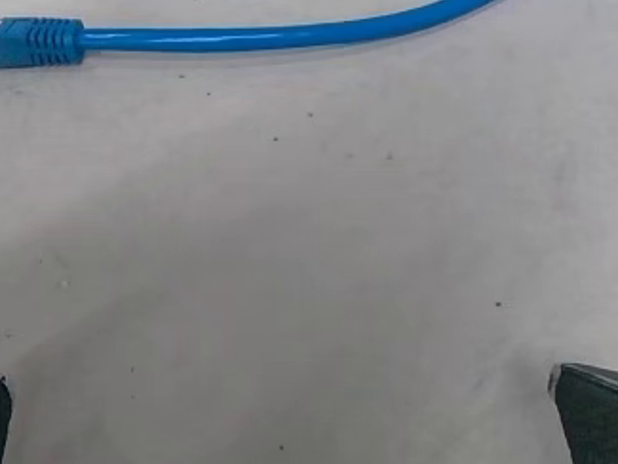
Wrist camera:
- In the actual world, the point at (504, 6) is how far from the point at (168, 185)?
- ~3.7in
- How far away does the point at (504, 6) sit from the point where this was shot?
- ~7.3in
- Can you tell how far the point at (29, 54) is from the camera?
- ~6.5in
